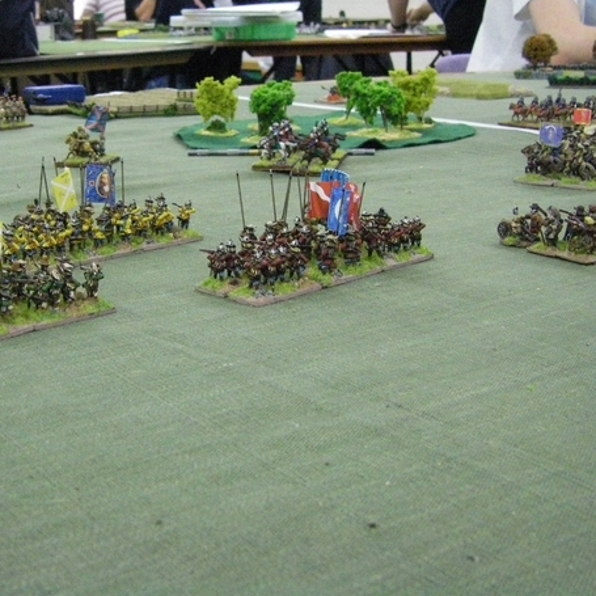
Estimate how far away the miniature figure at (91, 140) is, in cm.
88.0
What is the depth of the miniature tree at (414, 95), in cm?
104.9
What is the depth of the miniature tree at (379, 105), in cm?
101.0
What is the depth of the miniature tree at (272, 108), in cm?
100.0
